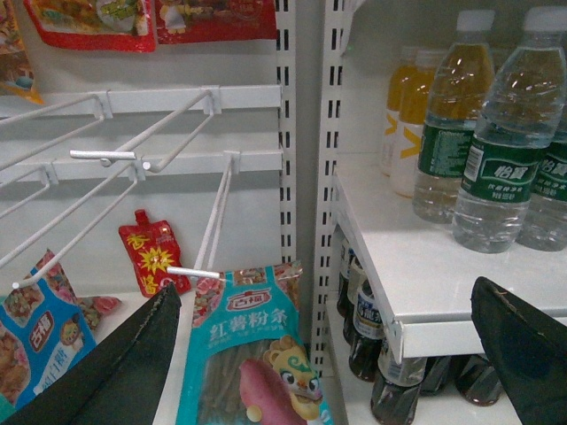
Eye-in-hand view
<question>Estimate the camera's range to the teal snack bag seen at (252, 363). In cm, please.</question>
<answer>Somewhere near 48.3 cm.</answer>
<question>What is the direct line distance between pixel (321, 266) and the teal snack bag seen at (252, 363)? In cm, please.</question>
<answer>Approximately 27.4 cm.</answer>
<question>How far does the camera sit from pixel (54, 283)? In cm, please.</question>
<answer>About 41.9 cm from the camera.</answer>
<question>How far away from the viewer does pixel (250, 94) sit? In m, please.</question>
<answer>0.503 m from the camera.</answer>
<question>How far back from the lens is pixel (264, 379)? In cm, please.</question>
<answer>It's 46.4 cm away.</answer>
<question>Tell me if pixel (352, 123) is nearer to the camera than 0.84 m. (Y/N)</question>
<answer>Y</answer>
